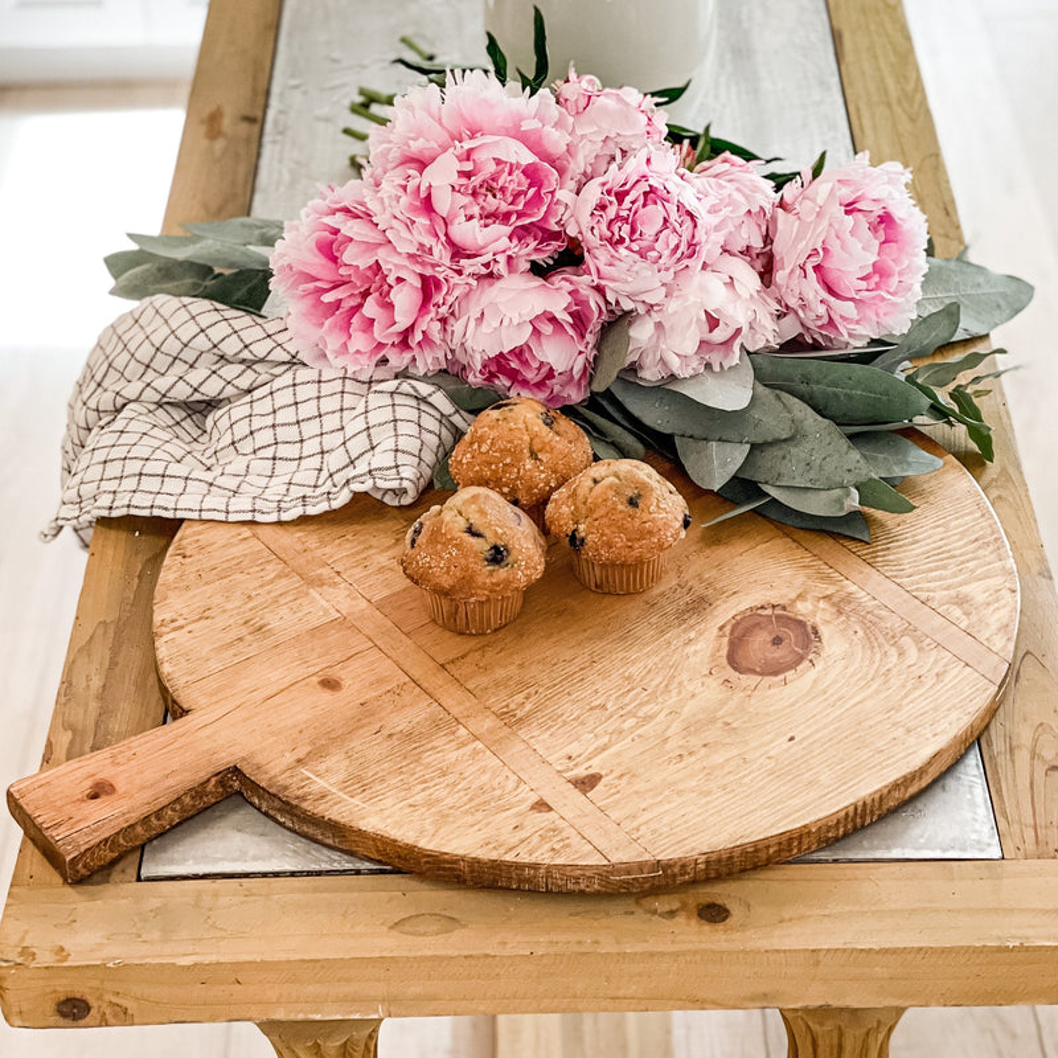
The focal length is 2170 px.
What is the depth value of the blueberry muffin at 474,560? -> 113.1 cm
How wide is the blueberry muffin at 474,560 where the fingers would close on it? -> 7.7 cm
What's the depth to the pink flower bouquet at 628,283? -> 123.2 cm
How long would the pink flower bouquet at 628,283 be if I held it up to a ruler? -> 49.4 cm
